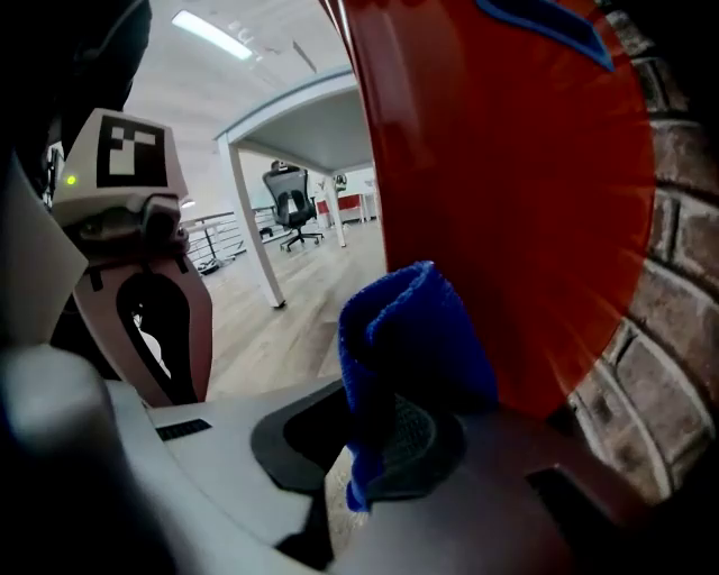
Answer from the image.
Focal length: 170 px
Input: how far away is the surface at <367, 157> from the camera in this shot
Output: 41.5 inches or so.
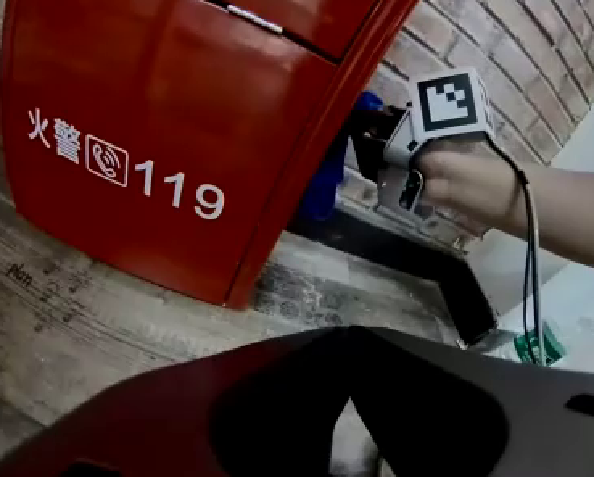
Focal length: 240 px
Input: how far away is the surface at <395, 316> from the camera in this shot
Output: 17.7 inches or so.
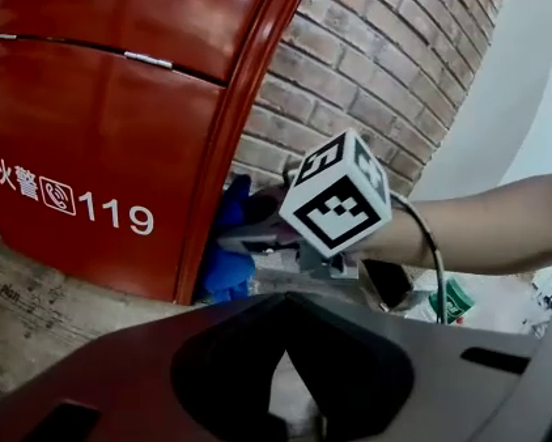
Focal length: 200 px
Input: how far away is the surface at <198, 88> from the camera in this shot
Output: 4.6 inches or so.
